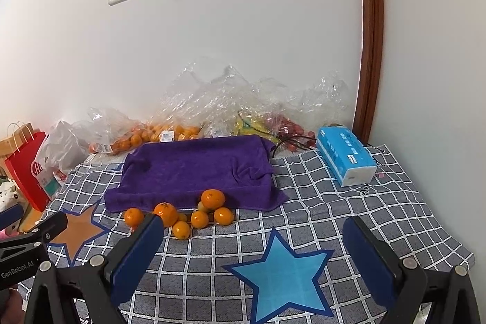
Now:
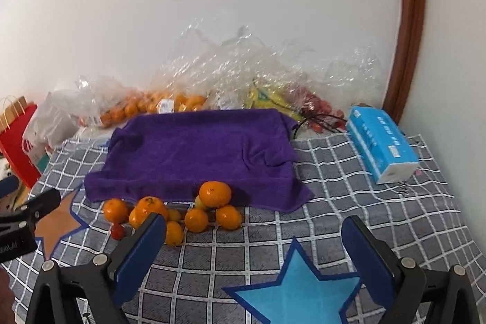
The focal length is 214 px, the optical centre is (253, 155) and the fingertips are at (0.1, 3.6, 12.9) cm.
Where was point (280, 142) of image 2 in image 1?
[261, 160]
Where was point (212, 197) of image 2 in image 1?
[211, 201]
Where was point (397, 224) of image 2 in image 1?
[358, 215]
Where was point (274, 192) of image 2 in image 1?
[257, 197]
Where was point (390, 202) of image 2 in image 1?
[351, 198]
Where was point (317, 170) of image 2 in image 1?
[291, 180]
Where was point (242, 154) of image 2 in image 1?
[232, 172]
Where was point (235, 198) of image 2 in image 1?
[228, 202]
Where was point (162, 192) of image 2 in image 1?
[171, 201]
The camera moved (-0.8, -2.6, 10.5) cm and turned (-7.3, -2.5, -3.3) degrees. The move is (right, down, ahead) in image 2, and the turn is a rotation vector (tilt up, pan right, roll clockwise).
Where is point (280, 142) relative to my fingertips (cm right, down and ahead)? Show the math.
Same point in image 1: (261, 160)
Lens distortion: small
Corrected for the turn = (261, 160) rotated by (7.3, 2.5, 3.3) degrees = (271, 133)
Disparity in x = 271 - 280 = -9 px, too small to triangulate
Estimated depth ~ 37.5 cm
Right of the camera = (x - centre x) * depth / focal length = (280 - 253) * 37.5 / 214 = 4.7 cm
Down from the camera = (y - centre y) * depth / focal length = (142 - 155) * 37.5 / 214 = -2.3 cm
From the fingertips = (right, down, depth) - fingertips = (4.7, -2.3, 37.5) - (0.1, 3.6, 12.9) = (4.6, -5.9, 24.6) cm
Between the fingers? no
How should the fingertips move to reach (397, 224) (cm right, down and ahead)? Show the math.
Same point in image 1: (358, 215)
Lens distortion: too large to triangulate
Estimated depth ~ 25.6 cm
Right of the camera ~ 21.7 cm
Down from the camera ~ 10.3 cm
From the fingertips = (right, down, depth) - fingertips = (21.7, 10.3, 25.6) - (0.1, 3.6, 12.9) = (21.6, 6.7, 12.7) cm
Between the fingers? no
